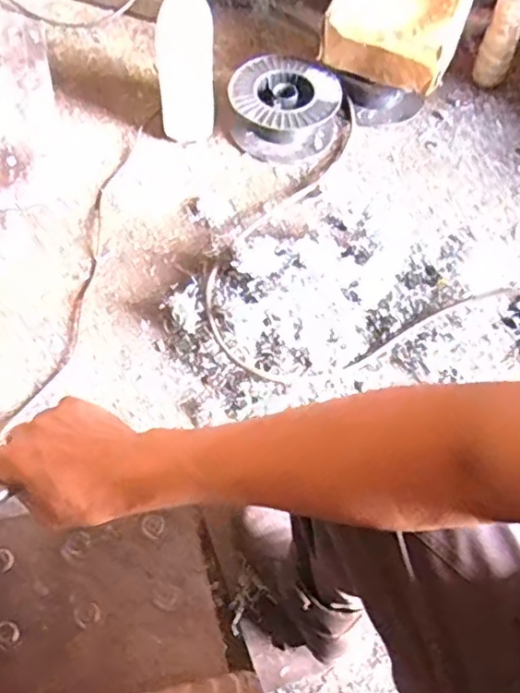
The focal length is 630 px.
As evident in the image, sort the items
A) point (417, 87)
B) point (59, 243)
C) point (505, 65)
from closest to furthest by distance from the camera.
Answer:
point (59, 243), point (417, 87), point (505, 65)

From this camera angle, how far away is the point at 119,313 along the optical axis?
1330 mm

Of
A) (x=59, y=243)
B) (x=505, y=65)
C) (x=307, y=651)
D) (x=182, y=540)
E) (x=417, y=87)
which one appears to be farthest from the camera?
(x=505, y=65)

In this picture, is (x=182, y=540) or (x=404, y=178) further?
(x=404, y=178)

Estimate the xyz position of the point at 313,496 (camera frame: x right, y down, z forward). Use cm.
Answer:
(3.4, 9.7, 40.1)

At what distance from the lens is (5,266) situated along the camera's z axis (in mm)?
1390

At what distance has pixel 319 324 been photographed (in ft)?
4.238

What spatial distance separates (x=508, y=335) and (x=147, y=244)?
814 millimetres

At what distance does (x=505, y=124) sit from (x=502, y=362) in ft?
2.491

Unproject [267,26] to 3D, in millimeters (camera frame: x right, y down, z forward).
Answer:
(22, -913, 1887)

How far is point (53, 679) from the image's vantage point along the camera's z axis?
582mm

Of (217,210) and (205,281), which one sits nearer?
(205,281)

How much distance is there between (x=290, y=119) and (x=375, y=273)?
1.509ft

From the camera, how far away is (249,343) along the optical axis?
123.4 cm

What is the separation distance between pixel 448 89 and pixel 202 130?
0.680m

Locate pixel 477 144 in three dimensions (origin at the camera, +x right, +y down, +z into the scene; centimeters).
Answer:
(56.7, -52.4, 170.4)

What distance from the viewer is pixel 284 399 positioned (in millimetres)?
1200

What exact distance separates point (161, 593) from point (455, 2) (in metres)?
1.518

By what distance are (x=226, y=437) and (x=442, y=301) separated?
1.012m

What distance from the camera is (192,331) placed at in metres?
1.256

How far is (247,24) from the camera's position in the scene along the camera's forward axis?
188.4cm

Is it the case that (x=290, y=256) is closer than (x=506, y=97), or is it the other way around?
(x=290, y=256)

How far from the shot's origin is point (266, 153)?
62.28 inches
